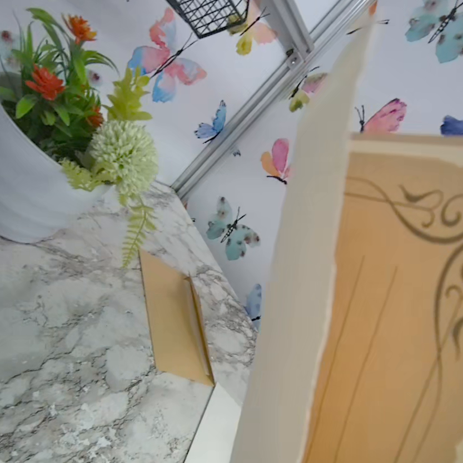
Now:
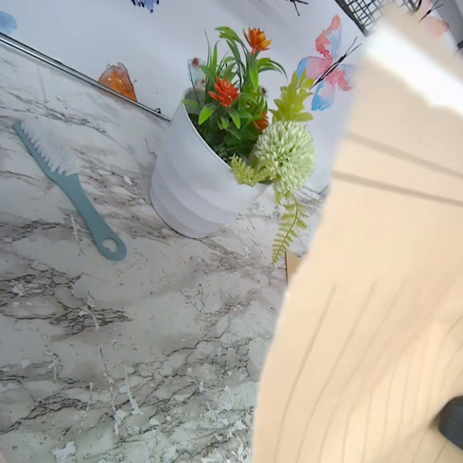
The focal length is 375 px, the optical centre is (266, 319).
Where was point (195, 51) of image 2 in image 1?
[4, 22]
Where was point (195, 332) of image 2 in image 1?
[39, 351]
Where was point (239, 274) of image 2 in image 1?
[87, 279]
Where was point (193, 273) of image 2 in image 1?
[29, 283]
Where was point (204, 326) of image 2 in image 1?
[50, 342]
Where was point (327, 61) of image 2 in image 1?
[163, 53]
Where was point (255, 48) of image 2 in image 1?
[79, 37]
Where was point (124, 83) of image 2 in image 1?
out of view
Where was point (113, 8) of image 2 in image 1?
out of view
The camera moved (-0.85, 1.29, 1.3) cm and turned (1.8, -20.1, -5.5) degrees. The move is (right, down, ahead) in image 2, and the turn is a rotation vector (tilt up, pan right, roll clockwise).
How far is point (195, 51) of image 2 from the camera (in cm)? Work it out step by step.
In image 1: (4, 22)
Lens distortion: small, but non-square pixels can throw off triangulation
Depth by eye ~ 54.2 cm
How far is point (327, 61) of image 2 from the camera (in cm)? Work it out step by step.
In image 1: (163, 53)
Lens distortion: small, but non-square pixels can throw off triangulation
Depth by eye ~ 63.6 cm
